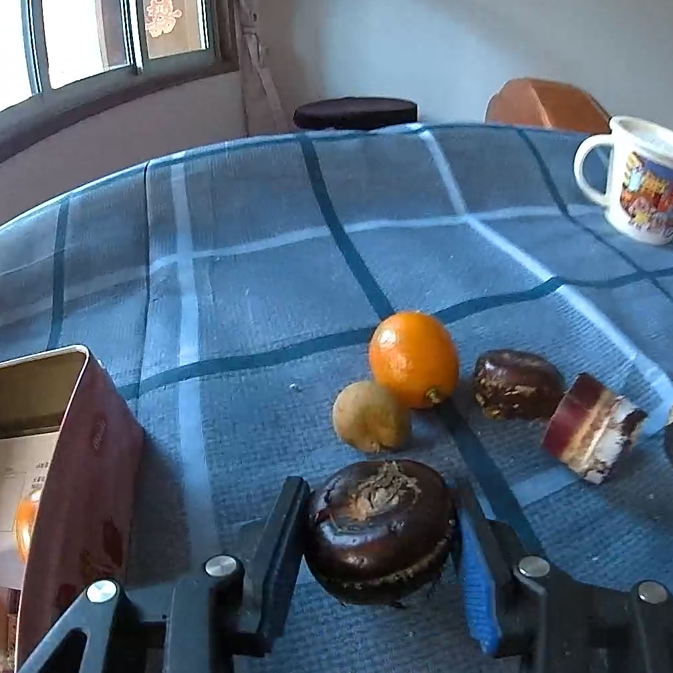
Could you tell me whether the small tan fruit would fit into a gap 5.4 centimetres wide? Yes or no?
Yes
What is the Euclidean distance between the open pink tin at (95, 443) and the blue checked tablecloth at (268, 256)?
16.6 centimetres
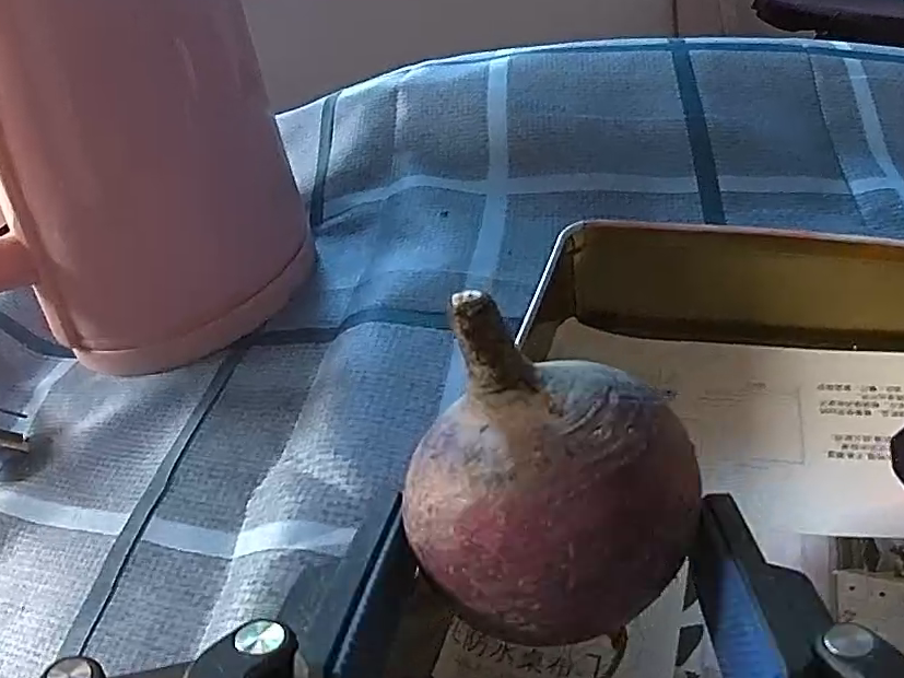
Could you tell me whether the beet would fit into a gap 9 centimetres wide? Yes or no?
Yes
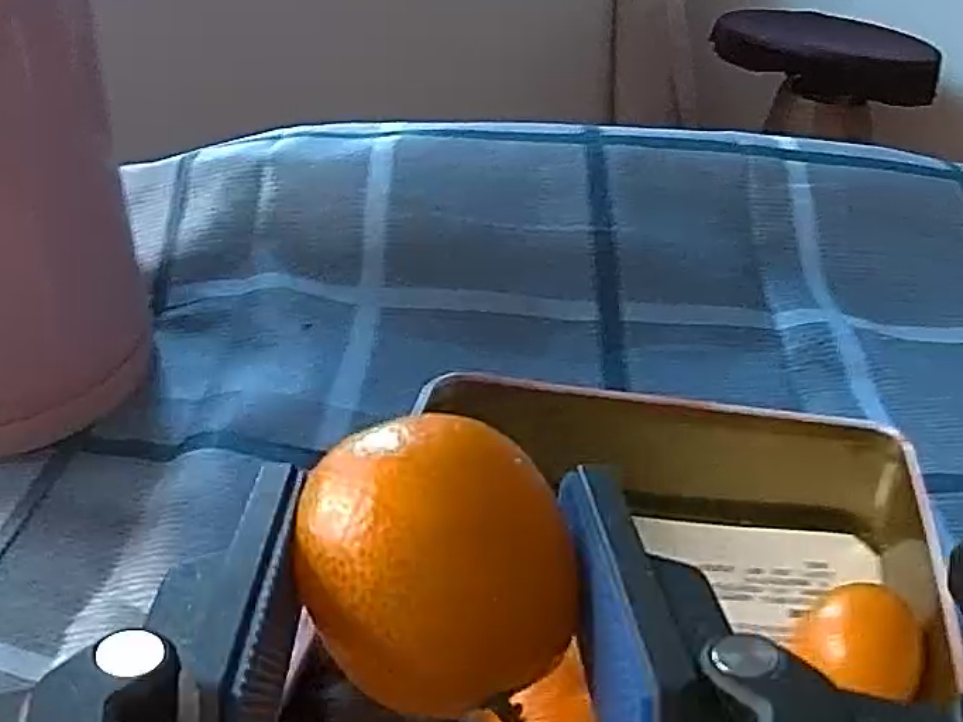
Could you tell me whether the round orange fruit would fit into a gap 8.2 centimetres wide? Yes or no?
Yes
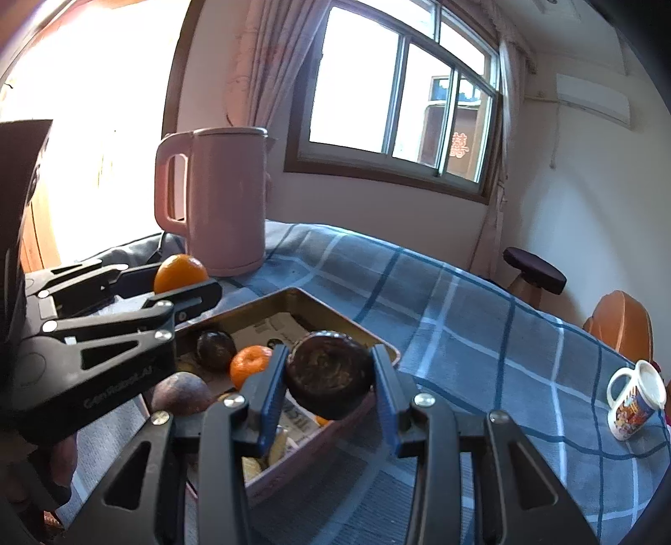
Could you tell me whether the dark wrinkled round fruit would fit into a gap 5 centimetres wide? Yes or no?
Yes
